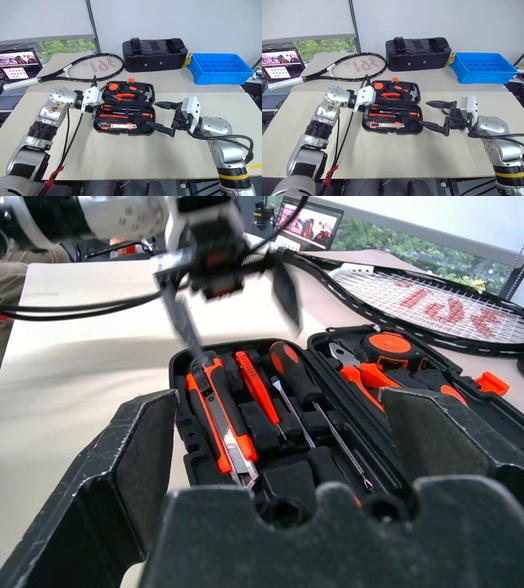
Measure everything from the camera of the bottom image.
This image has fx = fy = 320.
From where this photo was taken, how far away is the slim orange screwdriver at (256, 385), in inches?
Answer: Somewhere near 11 inches.
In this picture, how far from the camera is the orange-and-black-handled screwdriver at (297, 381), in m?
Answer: Estimated at 0.30 metres.
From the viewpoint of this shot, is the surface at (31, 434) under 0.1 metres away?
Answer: no
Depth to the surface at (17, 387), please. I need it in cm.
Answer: The surface at (17, 387) sits about 30 centimetres away.
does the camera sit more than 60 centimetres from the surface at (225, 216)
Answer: no
